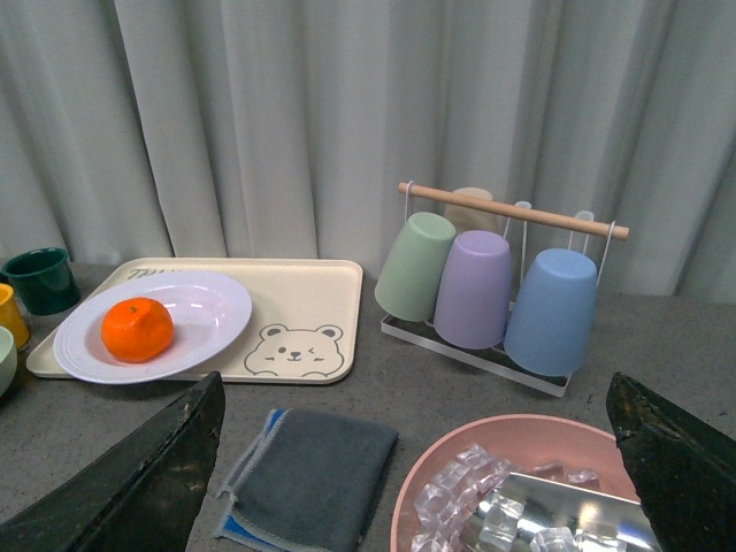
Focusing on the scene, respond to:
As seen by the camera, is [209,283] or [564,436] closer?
[564,436]

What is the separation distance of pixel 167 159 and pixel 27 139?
0.224 meters

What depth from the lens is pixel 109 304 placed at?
58.2 centimetres

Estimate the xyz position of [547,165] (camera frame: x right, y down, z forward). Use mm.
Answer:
(252, -164, 640)

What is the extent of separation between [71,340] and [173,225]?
23.2cm

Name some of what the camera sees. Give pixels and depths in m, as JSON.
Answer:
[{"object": "rack", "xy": [506, 312], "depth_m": 0.467}, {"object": "pink bowl", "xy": [458, 446], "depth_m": 0.323}]

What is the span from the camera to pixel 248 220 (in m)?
0.676

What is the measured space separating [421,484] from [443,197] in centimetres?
33.7

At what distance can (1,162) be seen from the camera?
65.6 cm

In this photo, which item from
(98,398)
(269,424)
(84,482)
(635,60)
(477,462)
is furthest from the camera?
(635,60)

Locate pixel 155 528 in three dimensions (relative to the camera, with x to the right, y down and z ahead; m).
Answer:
(-0.035, 0.041, 0.074)

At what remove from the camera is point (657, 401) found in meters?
0.087

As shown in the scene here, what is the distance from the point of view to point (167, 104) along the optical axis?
0.574 meters

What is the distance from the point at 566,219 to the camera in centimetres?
46.8

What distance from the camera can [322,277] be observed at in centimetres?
69.4

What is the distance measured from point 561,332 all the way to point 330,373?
0.246 meters

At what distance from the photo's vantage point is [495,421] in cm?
32.7

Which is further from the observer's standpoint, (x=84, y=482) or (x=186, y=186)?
(x=186, y=186)
